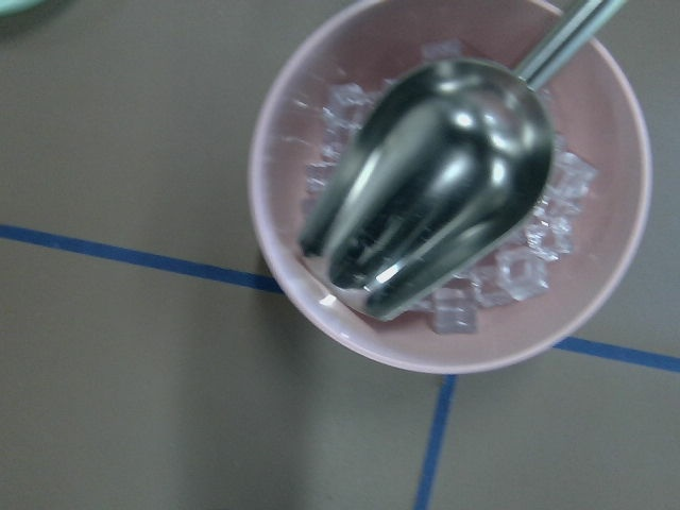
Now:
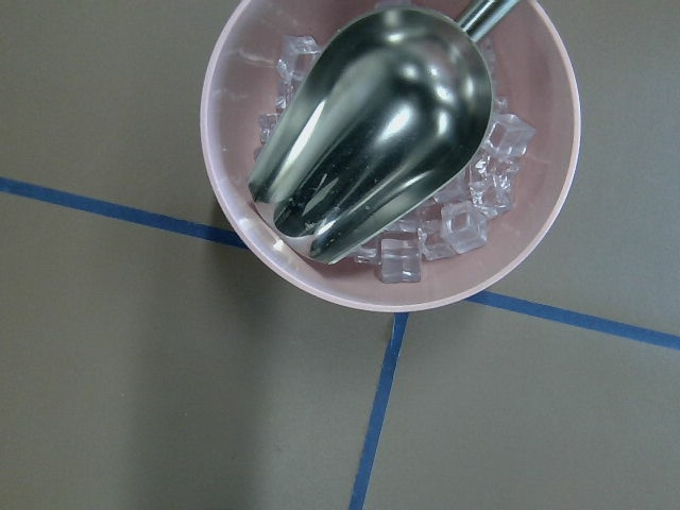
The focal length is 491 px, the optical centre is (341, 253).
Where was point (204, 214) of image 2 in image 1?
[250, 263]
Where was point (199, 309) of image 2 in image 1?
[247, 359]
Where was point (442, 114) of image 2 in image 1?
[499, 161]
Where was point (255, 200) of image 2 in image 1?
[305, 252]
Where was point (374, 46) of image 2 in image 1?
[427, 96]
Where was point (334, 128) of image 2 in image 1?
[385, 179]
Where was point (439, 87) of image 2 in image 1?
[495, 135]
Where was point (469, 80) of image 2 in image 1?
[527, 126]
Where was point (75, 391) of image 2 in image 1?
[127, 444]
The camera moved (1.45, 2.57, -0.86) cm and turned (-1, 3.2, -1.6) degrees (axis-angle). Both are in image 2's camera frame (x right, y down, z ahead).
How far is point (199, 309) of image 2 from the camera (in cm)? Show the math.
Same point in image 1: (247, 359)
Lens distortion: small
With the camera's turn undone = (247, 359) rotated by (1, -3.2, 1.6) degrees = (216, 348)
Shift in y = 348 - 309 = 39 px
Pixels from centre = 348 - 253 = 95 px
Depth = (focal length * move down - pixels from centre * move ahead) / shift = (491 * 2.57 - 95 * (-0.86)) / 39 = (1261.87 - (-81.7)) / 39 = 1343.57 / 39 = 34.5 cm
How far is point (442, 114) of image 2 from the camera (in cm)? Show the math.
Same point in image 1: (499, 161)
Lens distortion: small
With the camera's turn undone = (499, 161) rotated by (1, -3.2, 1.6) degrees = (472, 158)
Shift in y = 158 - 114 = 44 px
Pixels from centre = 158 - 253 = -95 px
Depth = (focal length * move down - pixels from centre * move ahead) / shift = (491 * 2.57 - (-95) * (-0.86)) / 44 = (1261.87 - 81.7) / 44 = 1180.17 / 44 = 26.8 cm
